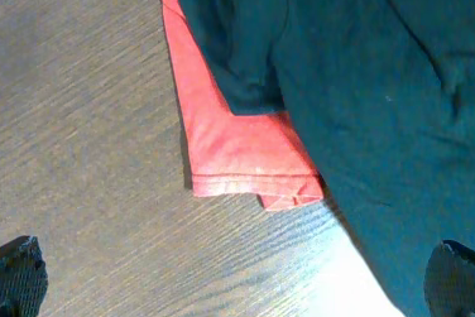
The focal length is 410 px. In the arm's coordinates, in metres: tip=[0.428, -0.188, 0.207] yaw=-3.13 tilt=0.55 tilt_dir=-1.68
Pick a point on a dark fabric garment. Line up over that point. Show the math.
Dark fabric garment: at (363, 24)
Where the gripper would land: (215, 190)
Offset right in the picture ≈ 0.102 m
Offset up in the picture ≈ 0.118 m
Picture right, in the arm's axes = (cos(yaw), sin(yaw)) = (cos(-3.13), sin(-3.13)) = (-1.000, -0.012)
Picture up, in the arm's axes = (-sin(yaw), cos(yaw)) = (0.012, -1.000)
Move = offset right · picture right + offset up · picture up = 0.102 · (-1.000, -0.012) + 0.118 · (0.012, -1.000) = (-0.101, -0.119) m
Goal = tip + move = (0.428, -0.188) + (-0.101, -0.119) = (0.327, -0.307) m
Distance to move = √((-0.101)² + (-0.119)²) = 0.156 m
Lined up already (within 0.02 m)? 0.156 ≥ 0.02, so no
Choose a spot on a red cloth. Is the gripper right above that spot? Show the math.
Red cloth: at (248, 157)
Where the gripper would land: (215, 190)
Offset right in the picture ≈ 0.024 m
Offset up in the picture ≈ 0.025 m
Picture right, in the arm's axes = (cos(yaw), sin(yaw)) = (cos(-3.13), sin(-3.13)) = (-1.000, -0.012)
Picture up, in the arm's axes = (-sin(yaw), cos(yaw)) = (0.012, -1.000)
Move = offset right · picture right + offset up · picture up = 0.024 · (-1.000, -0.012) + 0.025 · (0.012, -1.000) = (-0.024, -0.025) m
Goal = tip + move = (0.428, -0.188) + (-0.024, -0.025) = (0.404, -0.213) m
Distance to move = √((-0.024)² + (-0.025)²) = 0.035 m
Lined up (within 0.02 m)? 0.035 ≥ 0.02, so no
